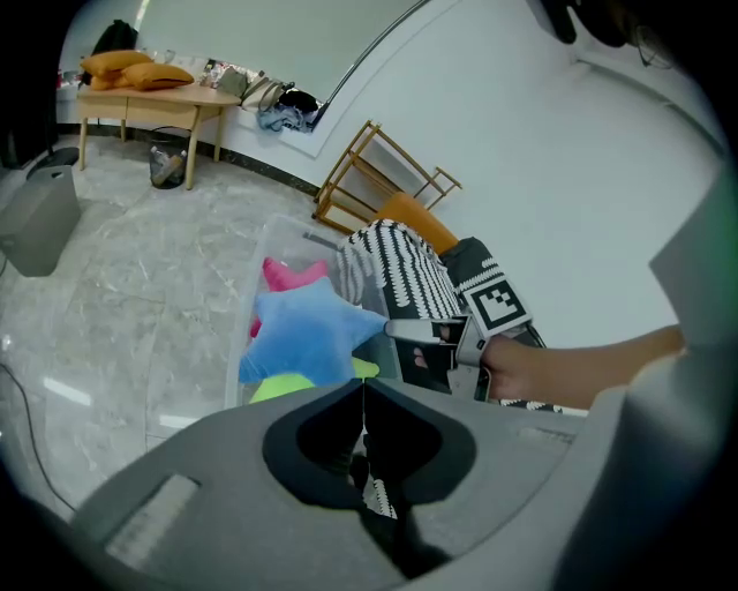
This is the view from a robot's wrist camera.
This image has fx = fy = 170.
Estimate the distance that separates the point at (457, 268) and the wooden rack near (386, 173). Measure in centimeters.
It's about 89.4 centimeters.
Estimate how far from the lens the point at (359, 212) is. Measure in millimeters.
Approximately 1404 millimeters.
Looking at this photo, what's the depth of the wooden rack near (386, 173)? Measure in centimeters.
119.8 centimeters, roughly.
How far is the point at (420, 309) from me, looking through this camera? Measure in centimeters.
The depth is 58.3 centimeters.
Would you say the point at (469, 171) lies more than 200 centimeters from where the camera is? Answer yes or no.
No
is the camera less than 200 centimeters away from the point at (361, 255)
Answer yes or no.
Yes
